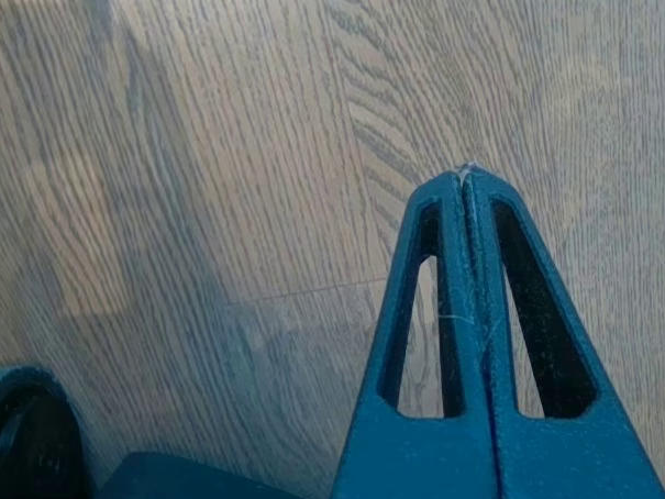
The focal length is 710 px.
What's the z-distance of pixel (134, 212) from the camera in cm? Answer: 50.9
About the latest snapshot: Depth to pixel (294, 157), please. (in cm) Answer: 47.7
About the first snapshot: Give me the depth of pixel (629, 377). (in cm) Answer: 51.7
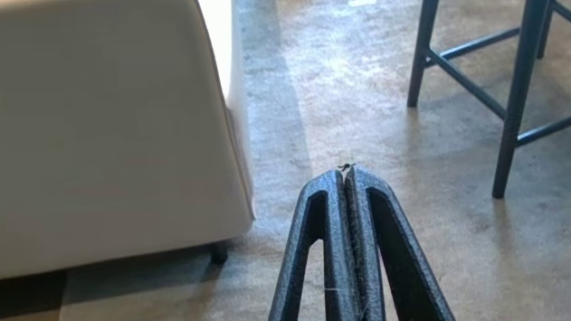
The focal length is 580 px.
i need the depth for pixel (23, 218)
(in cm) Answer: 99.2
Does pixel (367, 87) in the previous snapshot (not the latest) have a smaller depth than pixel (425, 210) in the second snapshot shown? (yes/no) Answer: Yes
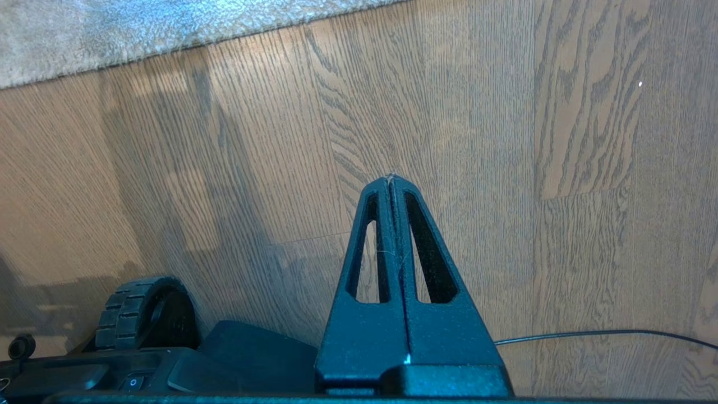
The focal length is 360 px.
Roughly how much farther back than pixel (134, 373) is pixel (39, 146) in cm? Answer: 10.0
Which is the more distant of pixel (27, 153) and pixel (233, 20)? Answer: pixel (27, 153)
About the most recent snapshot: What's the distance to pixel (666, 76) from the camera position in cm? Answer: 41.8
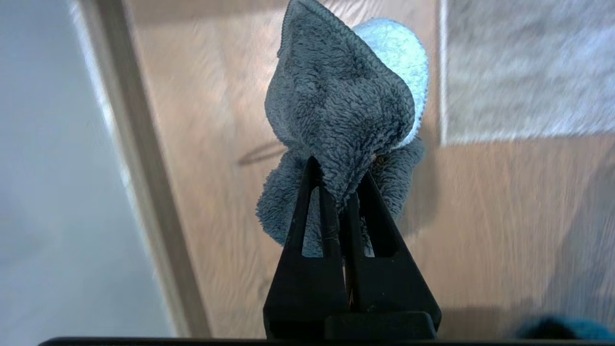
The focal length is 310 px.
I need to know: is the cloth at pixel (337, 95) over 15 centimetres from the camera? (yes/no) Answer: No
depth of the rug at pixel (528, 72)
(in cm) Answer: 38.2
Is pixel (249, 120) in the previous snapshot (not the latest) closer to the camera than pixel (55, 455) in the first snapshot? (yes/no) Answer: Yes
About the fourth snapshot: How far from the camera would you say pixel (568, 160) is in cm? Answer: 42.3
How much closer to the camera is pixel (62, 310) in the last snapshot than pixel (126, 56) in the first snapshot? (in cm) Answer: 14.8
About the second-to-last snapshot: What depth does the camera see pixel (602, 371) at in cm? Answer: 61.1
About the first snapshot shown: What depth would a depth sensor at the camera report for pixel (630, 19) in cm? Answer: 40.8
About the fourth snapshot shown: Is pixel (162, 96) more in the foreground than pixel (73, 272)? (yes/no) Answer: No
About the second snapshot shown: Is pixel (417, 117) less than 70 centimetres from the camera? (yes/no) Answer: No
